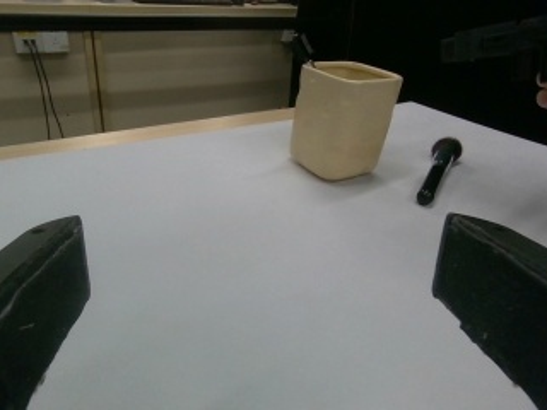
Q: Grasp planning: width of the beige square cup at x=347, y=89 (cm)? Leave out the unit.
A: 9.5
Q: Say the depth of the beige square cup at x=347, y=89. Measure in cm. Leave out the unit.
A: 34.2
